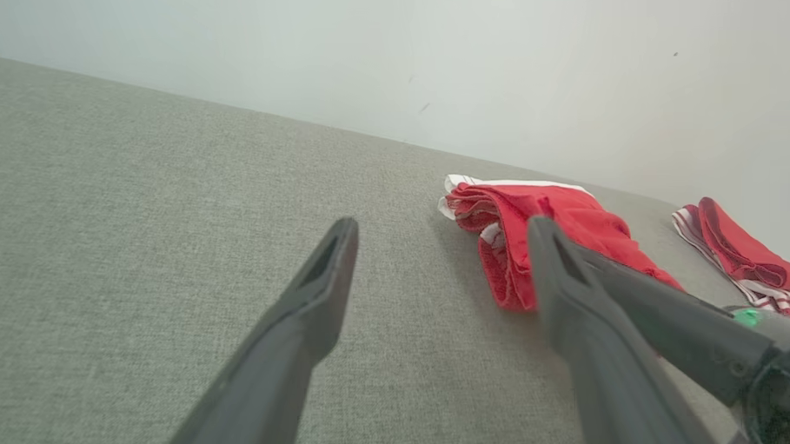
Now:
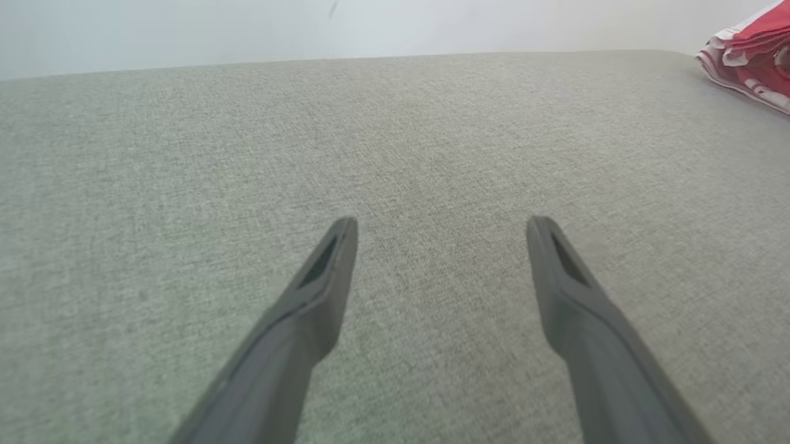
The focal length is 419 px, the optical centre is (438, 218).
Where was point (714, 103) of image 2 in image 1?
[666, 250]
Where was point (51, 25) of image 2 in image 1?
[246, 71]
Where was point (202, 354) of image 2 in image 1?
[305, 261]
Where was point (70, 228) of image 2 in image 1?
[261, 196]
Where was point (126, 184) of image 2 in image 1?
[286, 184]
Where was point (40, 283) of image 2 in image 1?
[247, 214]
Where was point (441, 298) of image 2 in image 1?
[411, 281]
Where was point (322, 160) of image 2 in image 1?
[380, 203]
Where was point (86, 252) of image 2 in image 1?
[266, 208]
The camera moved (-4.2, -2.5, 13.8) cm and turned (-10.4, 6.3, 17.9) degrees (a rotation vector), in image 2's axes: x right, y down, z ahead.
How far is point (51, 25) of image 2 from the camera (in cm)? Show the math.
Same point in image 1: (246, 71)
Lens distortion: too large to triangulate
Depth by eye ≈ 33.1 cm
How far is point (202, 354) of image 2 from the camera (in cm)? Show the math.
Same point in image 1: (305, 261)
Lens distortion: small
Corrected for the turn = (305, 261) rotated by (10.4, -6.3, -17.9) degrees = (263, 233)
Disparity in y = 233 − 354 = -121 px
Pixels from centre = 233 − 218 = 15 px
Depth = (focal length × move down − pixels from centre × move ahead) / disparity = (419 × (-2.5) − 15 × 13.8) / (-121) = (-1047.5 − 207) / (-121) = -1254.5 / (-121) = 10.4 cm
